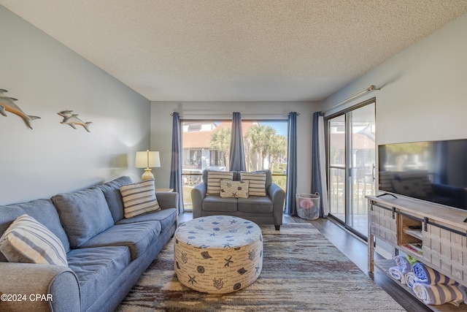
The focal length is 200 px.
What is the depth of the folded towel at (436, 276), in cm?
161.8
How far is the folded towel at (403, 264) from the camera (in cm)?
184.9
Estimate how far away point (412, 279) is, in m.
1.714
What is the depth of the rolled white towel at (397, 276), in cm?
184.3
